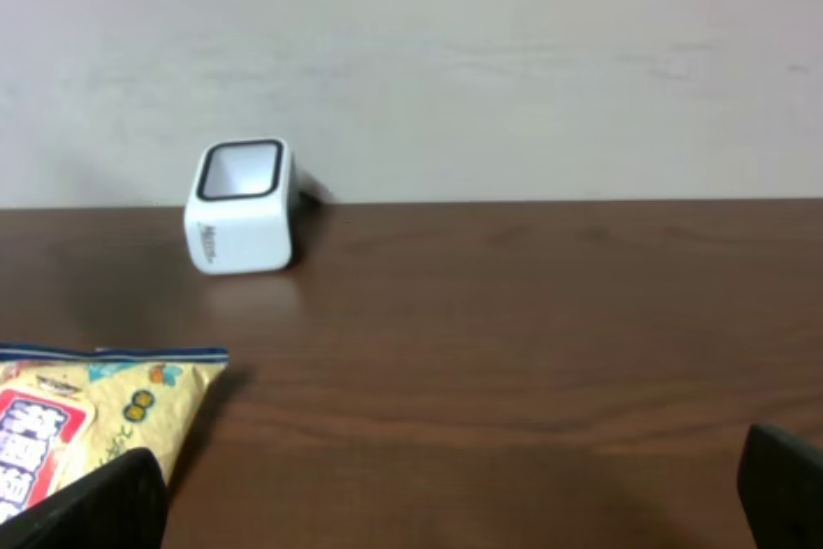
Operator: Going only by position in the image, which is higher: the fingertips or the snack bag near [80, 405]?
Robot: In the image, the snack bag near [80, 405] appears higher than the fingertips.
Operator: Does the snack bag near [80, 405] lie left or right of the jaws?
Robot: That's left.
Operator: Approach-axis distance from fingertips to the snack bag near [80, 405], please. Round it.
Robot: The snack bag near [80, 405]: 18 centimetres.
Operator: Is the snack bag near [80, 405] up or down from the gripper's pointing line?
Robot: It's down in the gripper's frame.
